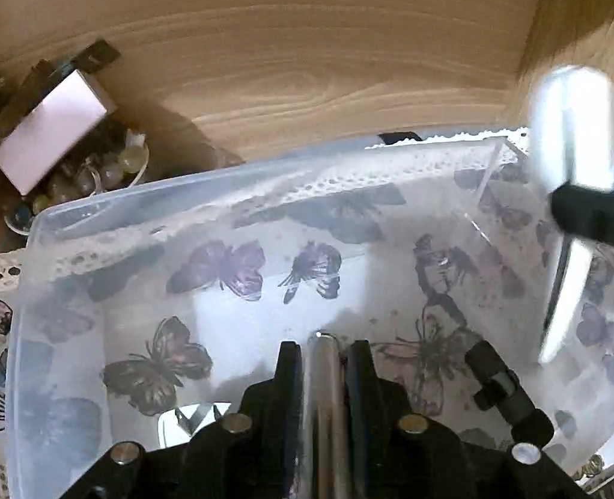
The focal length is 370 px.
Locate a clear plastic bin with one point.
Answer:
(44, 257)

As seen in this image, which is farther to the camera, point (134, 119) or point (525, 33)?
point (525, 33)

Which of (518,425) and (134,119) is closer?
(518,425)

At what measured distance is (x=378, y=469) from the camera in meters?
0.068

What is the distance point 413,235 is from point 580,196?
141mm

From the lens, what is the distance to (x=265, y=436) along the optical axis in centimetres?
7.7

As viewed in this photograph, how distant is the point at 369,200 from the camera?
0.855ft

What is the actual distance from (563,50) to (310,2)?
0.925 ft

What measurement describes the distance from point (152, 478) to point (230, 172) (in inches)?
4.86

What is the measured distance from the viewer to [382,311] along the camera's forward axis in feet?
0.646

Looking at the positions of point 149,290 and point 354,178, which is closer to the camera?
point 149,290

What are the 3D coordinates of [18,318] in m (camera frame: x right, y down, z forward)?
(-0.099, 0.022, 0.096)

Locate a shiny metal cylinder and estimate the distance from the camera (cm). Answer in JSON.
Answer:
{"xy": [327, 431], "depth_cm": 10.4}

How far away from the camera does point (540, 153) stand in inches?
4.36

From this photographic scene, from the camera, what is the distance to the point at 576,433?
145 mm

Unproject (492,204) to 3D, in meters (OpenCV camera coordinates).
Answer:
(0.150, -0.038, 0.271)

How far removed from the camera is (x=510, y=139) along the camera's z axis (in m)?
0.324

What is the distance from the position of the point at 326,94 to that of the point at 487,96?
21.5cm

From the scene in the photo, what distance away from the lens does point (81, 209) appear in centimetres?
13.7
